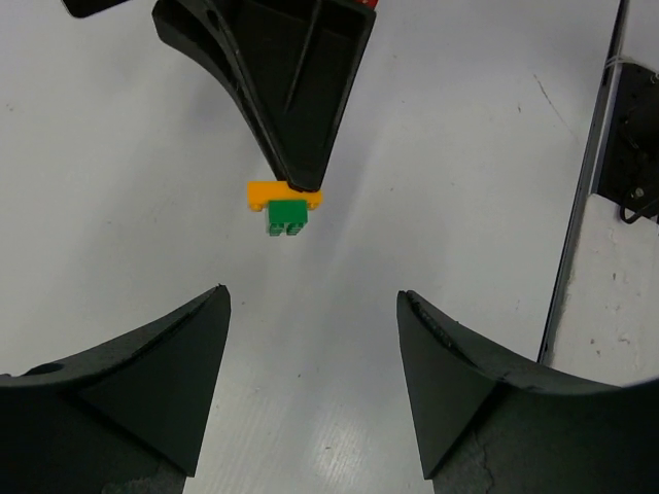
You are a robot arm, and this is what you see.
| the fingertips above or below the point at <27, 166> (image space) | Below. |
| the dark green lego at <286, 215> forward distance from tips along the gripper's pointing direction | 3.5 cm. |
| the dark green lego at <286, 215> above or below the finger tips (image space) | Above. |
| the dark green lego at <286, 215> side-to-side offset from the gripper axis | 1.2 cm to the left. |
